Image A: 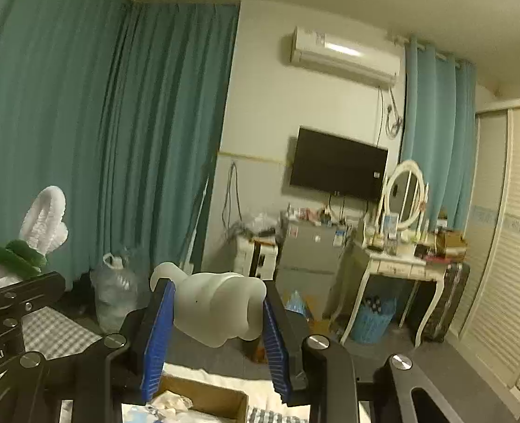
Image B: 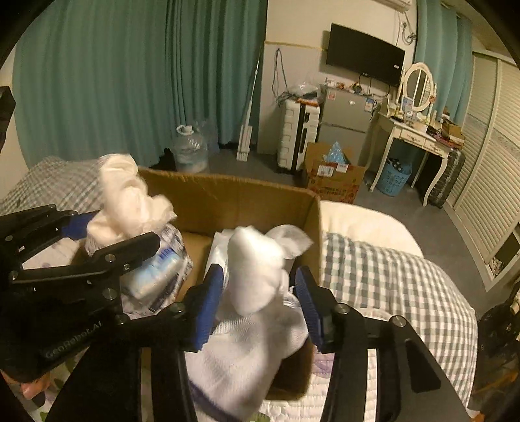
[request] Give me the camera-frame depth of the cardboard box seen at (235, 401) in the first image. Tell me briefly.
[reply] The depth is 379mm.
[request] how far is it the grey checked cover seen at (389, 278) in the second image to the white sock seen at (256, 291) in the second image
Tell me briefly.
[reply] 216mm or so.
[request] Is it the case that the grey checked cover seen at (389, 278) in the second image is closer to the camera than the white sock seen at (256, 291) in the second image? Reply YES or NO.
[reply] NO
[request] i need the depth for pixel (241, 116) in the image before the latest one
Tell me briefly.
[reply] That's 2032mm.
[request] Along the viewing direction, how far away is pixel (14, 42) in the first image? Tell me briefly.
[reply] Estimated at 772mm.
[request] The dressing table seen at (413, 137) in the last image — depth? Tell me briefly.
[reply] 1177mm from the camera.
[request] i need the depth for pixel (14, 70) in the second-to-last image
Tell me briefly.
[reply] The depth is 841mm.
